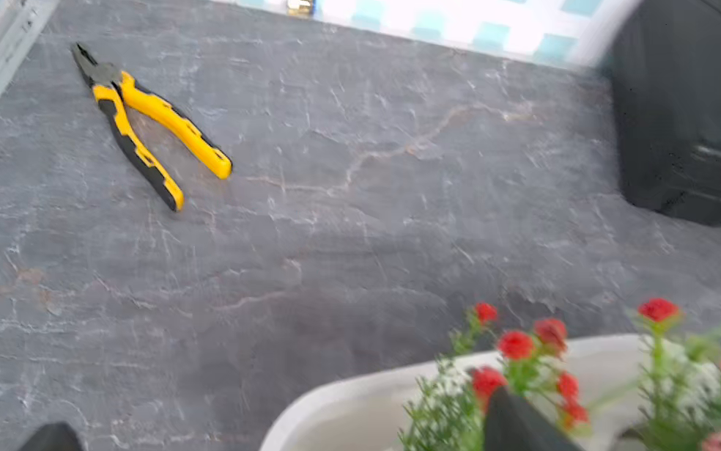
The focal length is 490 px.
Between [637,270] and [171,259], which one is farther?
[637,270]

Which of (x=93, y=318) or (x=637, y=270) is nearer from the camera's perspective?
(x=93, y=318)

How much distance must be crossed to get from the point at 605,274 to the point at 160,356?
1.184ft

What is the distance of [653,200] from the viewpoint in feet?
1.64

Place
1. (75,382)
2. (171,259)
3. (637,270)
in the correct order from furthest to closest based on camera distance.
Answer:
(637,270)
(171,259)
(75,382)

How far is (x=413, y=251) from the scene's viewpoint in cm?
43.6

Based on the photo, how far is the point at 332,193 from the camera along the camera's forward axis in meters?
0.45

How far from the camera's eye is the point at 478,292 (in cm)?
42.8

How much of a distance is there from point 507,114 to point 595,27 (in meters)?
0.12

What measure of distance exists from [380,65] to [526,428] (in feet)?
1.67

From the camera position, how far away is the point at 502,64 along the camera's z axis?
1.994ft

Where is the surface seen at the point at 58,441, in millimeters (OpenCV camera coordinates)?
(-52, 35, 72)

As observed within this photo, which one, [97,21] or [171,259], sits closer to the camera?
[171,259]

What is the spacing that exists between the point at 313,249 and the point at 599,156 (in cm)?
29.5

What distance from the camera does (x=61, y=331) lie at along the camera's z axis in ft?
0.98

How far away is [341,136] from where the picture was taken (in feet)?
1.62

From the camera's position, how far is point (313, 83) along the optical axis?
0.53m

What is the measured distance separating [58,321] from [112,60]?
0.951ft

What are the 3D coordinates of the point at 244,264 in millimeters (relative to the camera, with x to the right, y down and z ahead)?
(-93, 28, 379)

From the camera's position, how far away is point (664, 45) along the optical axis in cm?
53.2

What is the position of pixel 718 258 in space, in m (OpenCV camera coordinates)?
(0.282, 0.031, 0.500)

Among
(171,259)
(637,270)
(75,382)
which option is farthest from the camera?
(637,270)

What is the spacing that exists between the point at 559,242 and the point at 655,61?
17.6cm
